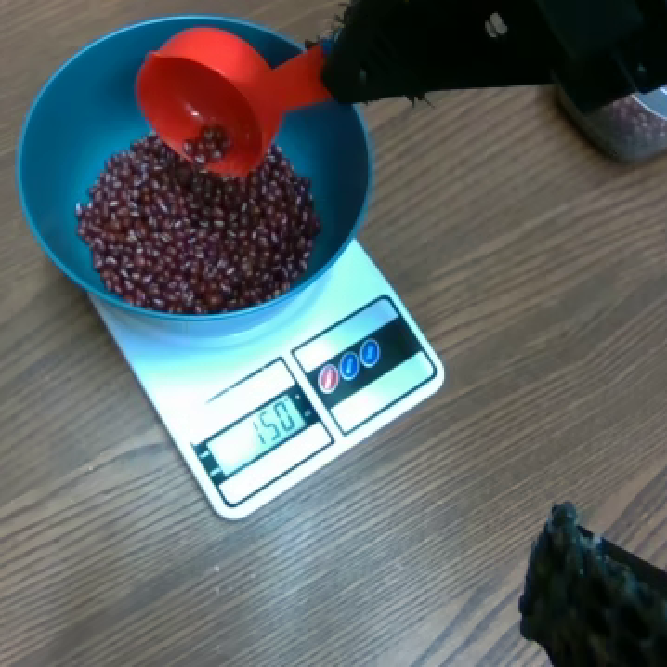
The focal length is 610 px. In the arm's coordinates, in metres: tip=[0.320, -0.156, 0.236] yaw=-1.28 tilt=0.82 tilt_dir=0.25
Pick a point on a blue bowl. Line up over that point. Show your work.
Blue bowl: pixel (86, 121)
Going straight down, the gripper lands at: (228, 558)
Gap right in the picture ≈ -0.082 m
Gap up in the picture ≈ 0.218 m
Picture right, in the arm's axes = (cos(yaw), sin(yaw)) = (cos(-1.28), sin(-1.28)) = (0.287, -0.958)
Picture up, in the arm's axes = (-sin(yaw), cos(yaw)) = (0.958, 0.287)
Move = gap right × picture right + gap up × picture up = -0.082 × (0.287, -0.958) + 0.218 × (0.958, 0.287) = (0.185, 0.141) m
Target = tip + move = (0.320, -0.156) + (0.185, 0.141) = (0.505, -0.015) m
Distance to move = √(0.185² + 0.141²) = 0.233 m
Already lined up (within 0.02 m)? 0.233 ≥ 0.02, so no
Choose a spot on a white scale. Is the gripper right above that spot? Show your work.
White scale: pixel (272, 391)
Going straight down, the gripper lands at: (228, 558)
Gap right in the picture ≈ 0.022 m
Gap up in the picture ≈ 0.086 m
Picture right, in the arm's axes = (cos(yaw), sin(yaw)) = (cos(-1.28), sin(-1.28)) = (0.287, -0.958)
Picture up, in the arm's axes = (-sin(yaw), cos(yaw)) = (0.958, 0.287)
Move = gap right × picture right + gap up × picture up = 0.022 × (0.287, -0.958) + 0.086 × (0.958, 0.287) = (0.089, 0.004) m
Target = tip + move = (0.320, -0.156) + (0.089, 0.004) = (0.409, -0.152) m
Distance to move = √(0.089² + 0.004²) = 0.089 m
Lined up (within 0.02 m)? 0.089 ≥ 0.02, so no
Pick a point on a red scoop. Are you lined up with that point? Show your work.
Red scoop: pixel (209, 84)
Going straight down, the gripper lands at: (228, 558)
Gap right in the picture ≈ -0.014 m
Gap up in the picture ≈ 0.181 m
Picture right, in the arm's axes = (cos(yaw), sin(yaw)) = (cos(-1.28), sin(-1.28)) = (0.287, -0.958)
Picture up, in the arm's axes = (-sin(yaw), cos(yaw)) = (0.958, 0.287)
Move = gap right × picture right + gap up × picture up = -0.014 × (0.287, -0.958) + 0.181 × (0.958, 0.287) = (0.169, 0.065) m
Target = tip + move = (0.320, -0.156) + (0.169, 0.065) = (0.489, -0.091) m
Distance to move = √(0.169² + 0.065²) = 0.181 m
Lined up (within 0.02 m)? 0.181 ≥ 0.02, so no
